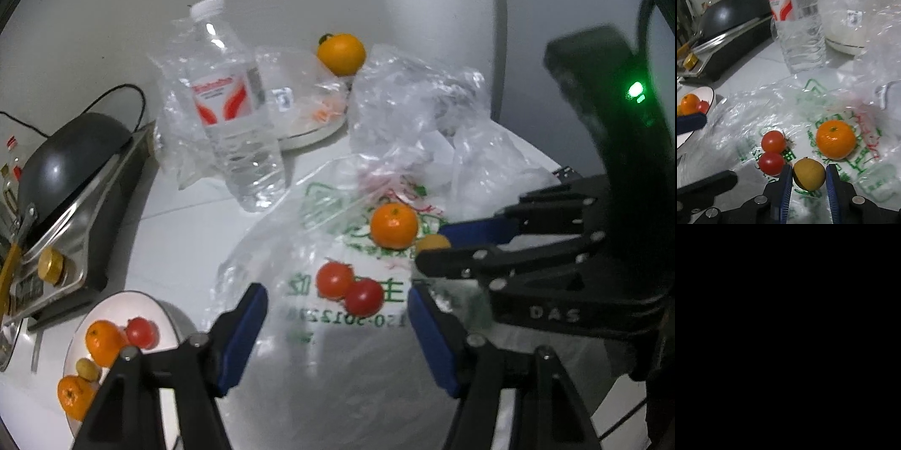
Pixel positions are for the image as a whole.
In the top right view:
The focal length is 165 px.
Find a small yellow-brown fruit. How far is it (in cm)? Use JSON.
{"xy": [809, 174], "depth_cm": 11.2}
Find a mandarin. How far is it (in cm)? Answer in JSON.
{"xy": [835, 140], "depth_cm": 15.0}
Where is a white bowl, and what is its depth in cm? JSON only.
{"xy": [709, 92], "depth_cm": 27.0}
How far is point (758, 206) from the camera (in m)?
0.073
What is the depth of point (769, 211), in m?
0.074
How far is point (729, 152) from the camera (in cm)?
18.7
